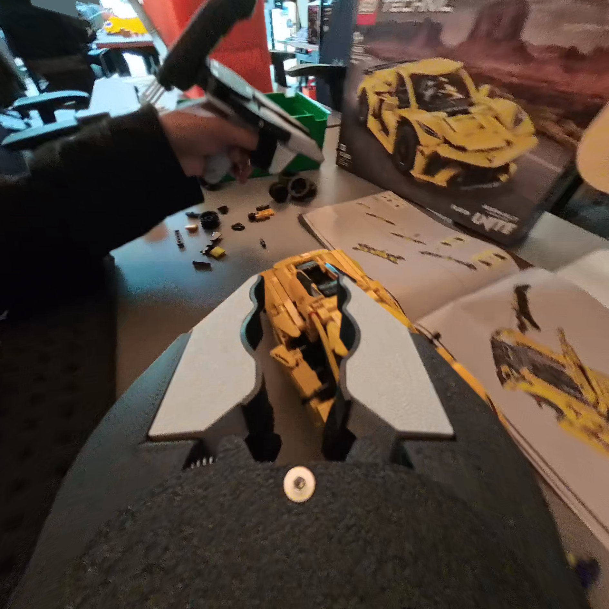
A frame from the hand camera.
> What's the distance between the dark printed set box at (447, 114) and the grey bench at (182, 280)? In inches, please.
Around 17.2 in.
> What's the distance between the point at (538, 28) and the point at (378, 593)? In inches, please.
Around 18.7 in.
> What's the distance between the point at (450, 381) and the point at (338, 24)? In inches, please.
Around 60.6 in.
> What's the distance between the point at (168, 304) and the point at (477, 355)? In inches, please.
Around 13.4 in.
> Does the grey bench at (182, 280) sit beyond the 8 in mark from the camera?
Yes.
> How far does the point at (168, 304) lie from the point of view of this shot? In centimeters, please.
Around 31.2 cm.
